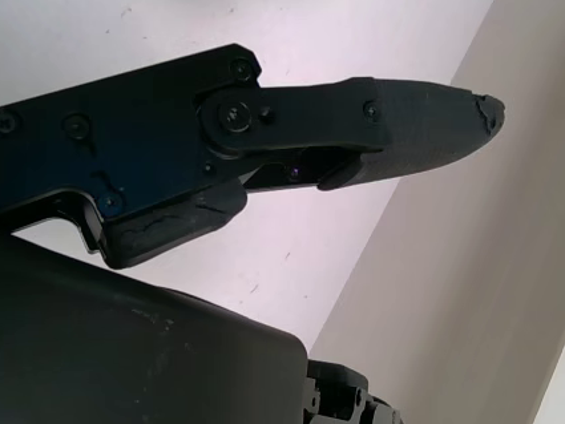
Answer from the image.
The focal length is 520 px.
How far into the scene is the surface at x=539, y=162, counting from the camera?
Around 57.1 cm
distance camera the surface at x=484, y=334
Around 54.2 cm
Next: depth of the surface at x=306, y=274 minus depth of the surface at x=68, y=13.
Around 23.8 cm
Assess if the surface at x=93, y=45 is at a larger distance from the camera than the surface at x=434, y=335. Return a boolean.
False
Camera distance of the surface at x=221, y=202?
Around 8.7 cm
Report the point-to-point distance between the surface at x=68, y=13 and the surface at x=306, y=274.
Around 30.3 cm
